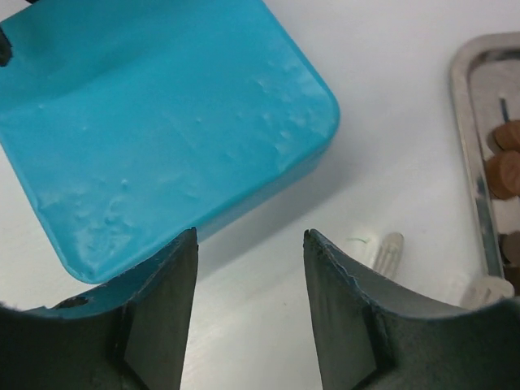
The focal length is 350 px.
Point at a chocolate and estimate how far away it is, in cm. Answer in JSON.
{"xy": [507, 166], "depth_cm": 25.2}
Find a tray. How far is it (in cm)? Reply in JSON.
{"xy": [519, 71], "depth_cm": 27.9}
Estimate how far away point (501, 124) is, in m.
0.272
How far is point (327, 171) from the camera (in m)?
0.270
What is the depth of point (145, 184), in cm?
20.4
